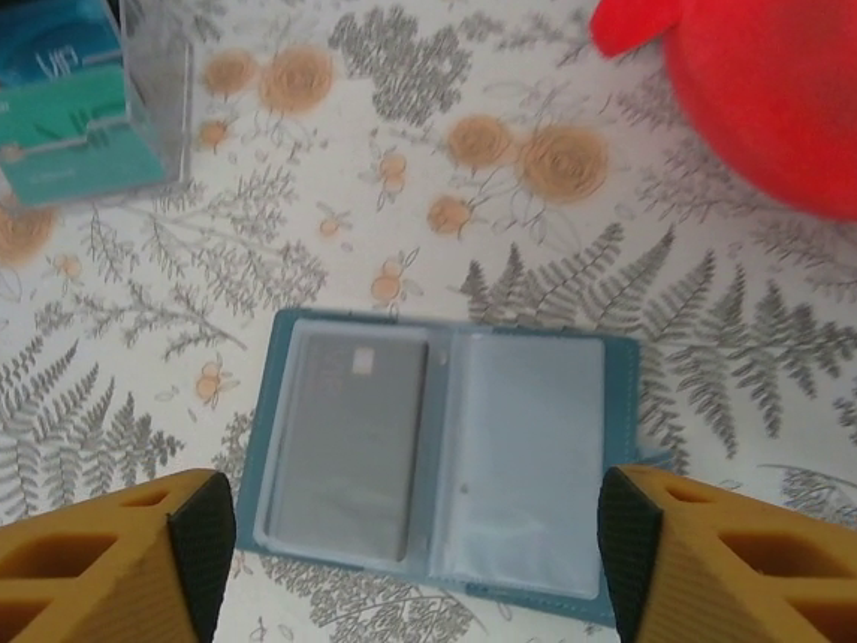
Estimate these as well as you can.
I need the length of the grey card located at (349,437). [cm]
8.9cm.

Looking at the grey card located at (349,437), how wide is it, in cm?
5.7cm.

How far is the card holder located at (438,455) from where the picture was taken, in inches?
9.3in.

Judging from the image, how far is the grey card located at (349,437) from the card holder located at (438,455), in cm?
3.7cm.

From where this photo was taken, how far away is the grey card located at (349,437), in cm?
24.0cm.

